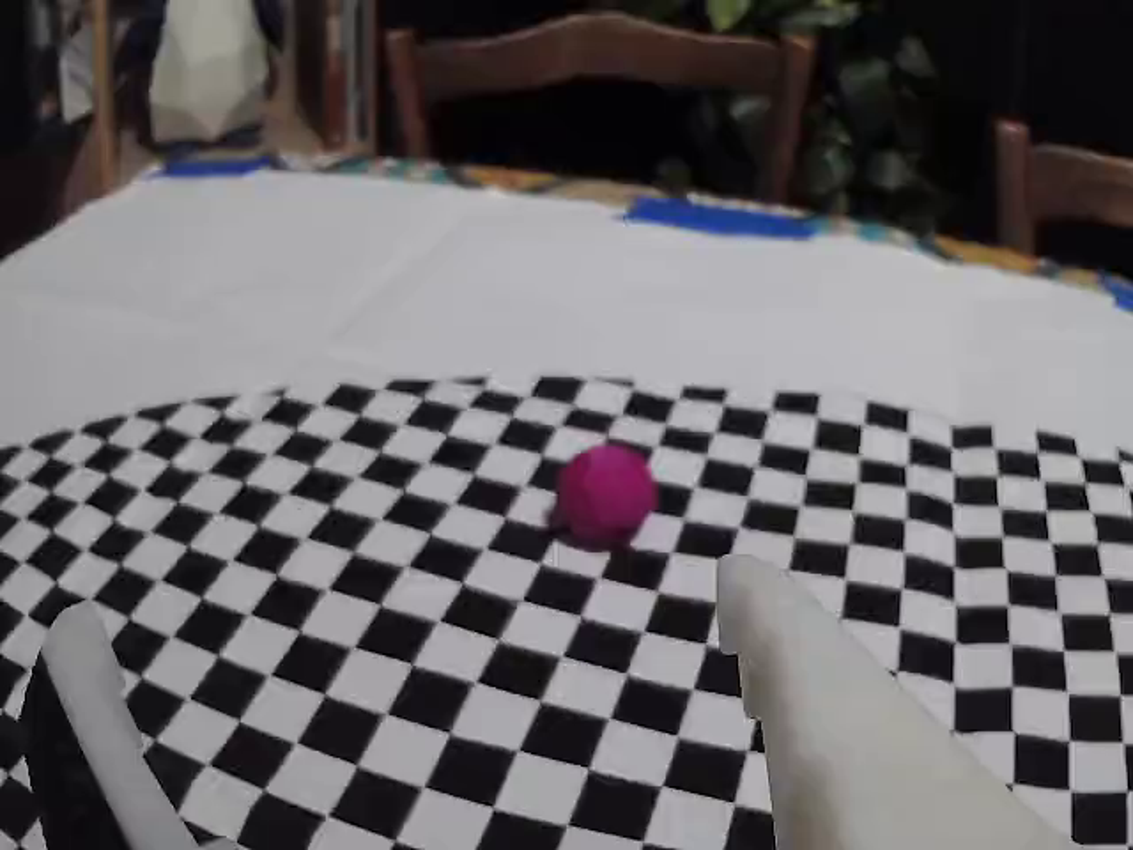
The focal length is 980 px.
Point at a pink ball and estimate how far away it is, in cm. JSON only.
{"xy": [608, 491], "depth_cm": 31.6}
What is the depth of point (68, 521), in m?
0.31
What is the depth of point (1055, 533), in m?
0.34
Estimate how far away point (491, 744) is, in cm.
25.1
